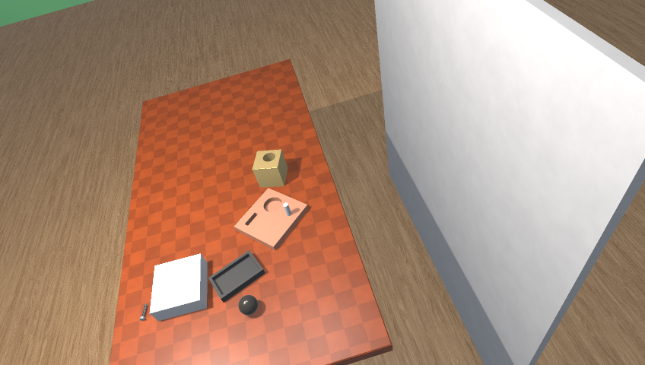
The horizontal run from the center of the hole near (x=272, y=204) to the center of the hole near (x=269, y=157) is 0.11 m.
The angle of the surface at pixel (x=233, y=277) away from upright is 90 degrees.
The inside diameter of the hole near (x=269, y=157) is 0.03 m.
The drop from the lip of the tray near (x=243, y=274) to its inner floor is 0.01 m.
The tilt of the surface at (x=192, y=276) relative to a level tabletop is 0 degrees.
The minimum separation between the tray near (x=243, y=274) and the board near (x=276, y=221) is 0.03 m.
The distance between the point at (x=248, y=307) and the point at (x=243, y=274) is 0.10 m.
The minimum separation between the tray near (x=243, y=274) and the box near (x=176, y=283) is 0.01 m.
